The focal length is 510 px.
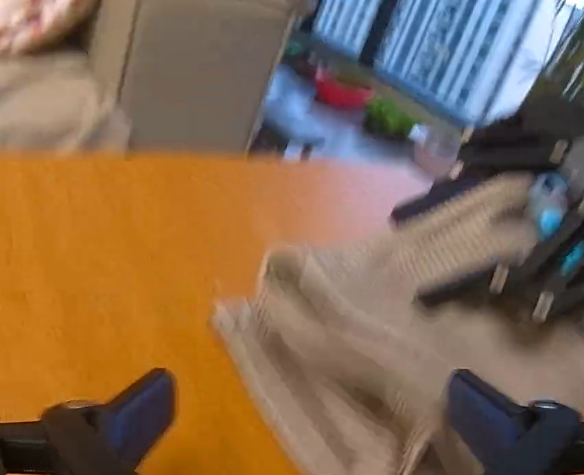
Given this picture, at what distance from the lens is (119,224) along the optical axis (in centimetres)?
31.4

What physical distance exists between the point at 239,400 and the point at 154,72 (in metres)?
0.56

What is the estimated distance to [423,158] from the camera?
2321 mm

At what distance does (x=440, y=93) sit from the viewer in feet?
9.40

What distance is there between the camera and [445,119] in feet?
9.05

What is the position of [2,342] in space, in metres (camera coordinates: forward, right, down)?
(0.206, -0.133, 0.047)

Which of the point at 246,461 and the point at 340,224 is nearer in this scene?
the point at 246,461

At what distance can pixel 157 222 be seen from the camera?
331 mm

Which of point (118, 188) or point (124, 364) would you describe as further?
point (118, 188)

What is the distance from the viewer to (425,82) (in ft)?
9.61

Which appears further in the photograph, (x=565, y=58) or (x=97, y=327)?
(x=565, y=58)

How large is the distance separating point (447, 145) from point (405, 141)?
0.736 feet

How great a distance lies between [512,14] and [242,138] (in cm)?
225.1

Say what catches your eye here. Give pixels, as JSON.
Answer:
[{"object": "garment", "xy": [348, 349]}]

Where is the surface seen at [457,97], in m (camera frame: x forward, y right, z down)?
(2.778, 0.943, -0.811)

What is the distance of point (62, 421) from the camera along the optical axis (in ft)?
0.29

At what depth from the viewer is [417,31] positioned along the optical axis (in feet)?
9.52

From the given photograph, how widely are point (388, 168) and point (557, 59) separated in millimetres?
1670
